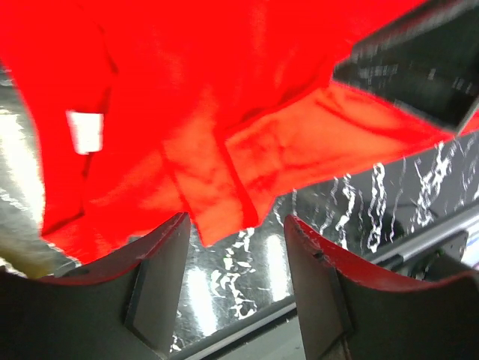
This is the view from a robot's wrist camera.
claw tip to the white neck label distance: 11.9 cm
